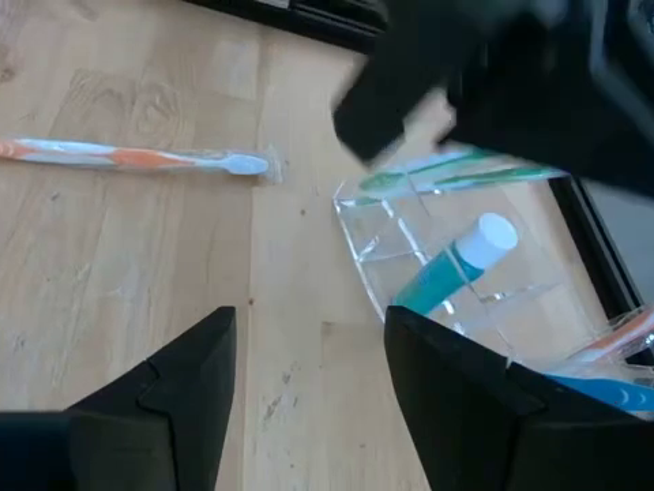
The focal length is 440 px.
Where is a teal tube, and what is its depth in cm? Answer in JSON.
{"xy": [450, 273], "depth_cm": 23.6}
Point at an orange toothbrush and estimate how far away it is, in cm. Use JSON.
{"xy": [124, 156], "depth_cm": 28.9}
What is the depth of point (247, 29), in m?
0.418
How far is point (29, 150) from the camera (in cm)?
27.1
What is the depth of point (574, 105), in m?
0.134
